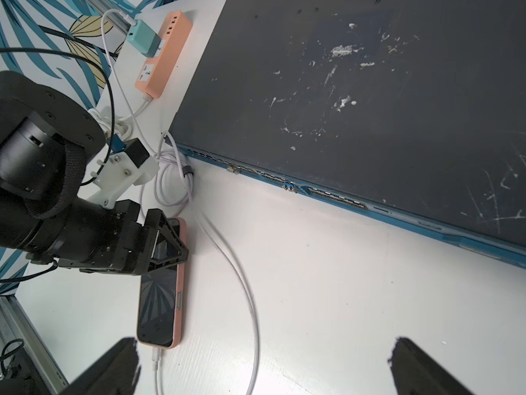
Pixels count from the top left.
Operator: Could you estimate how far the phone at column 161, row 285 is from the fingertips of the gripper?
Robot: Around 277 mm to the phone at column 161, row 285.
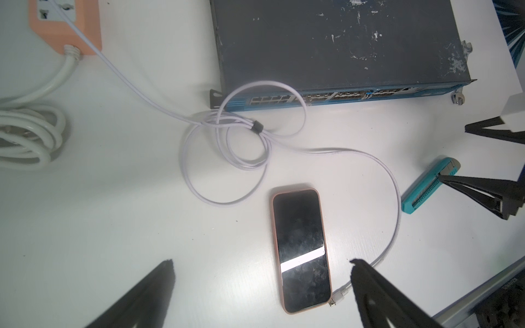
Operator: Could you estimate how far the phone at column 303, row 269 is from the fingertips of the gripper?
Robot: Around 187 mm to the phone at column 303, row 269.
